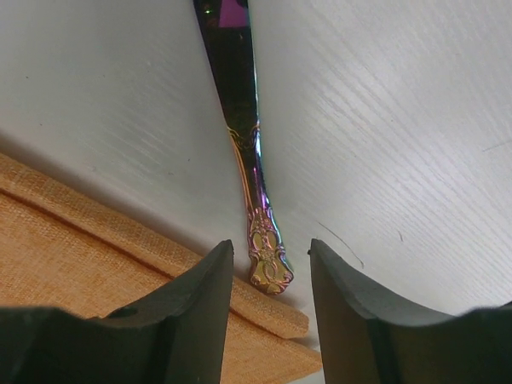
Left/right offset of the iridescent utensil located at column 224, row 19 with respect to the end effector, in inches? 0.6 in left
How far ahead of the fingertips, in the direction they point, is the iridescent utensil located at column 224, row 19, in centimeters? 4.5 cm
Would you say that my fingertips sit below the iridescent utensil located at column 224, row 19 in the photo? yes
